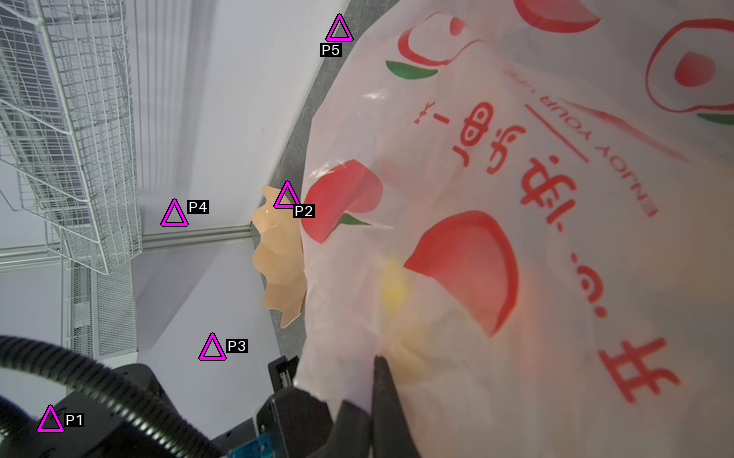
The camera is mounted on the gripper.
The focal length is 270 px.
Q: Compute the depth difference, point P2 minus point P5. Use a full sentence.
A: From the camera, point P2 is more distant than point P5 by 19.8 cm.
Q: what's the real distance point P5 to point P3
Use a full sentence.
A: The actual distance between point P5 and point P3 is close to 75.5 cm.
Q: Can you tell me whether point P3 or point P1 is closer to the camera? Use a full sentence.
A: From the camera's viewpoint, the closer of point P3 and point P1 is point P1.
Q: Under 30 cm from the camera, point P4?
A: No
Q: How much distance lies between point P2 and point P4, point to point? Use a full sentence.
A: Point P2 and point P4 are 32.7 cm apart.
